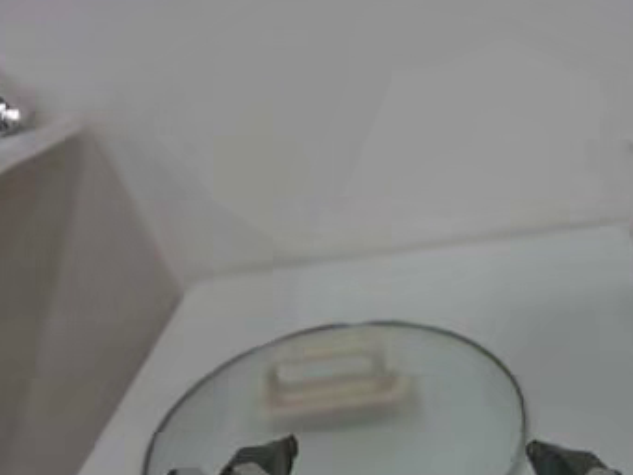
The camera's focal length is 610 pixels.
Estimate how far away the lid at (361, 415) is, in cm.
48.4
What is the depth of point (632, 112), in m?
0.664
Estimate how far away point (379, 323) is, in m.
0.579
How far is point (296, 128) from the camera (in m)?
0.672
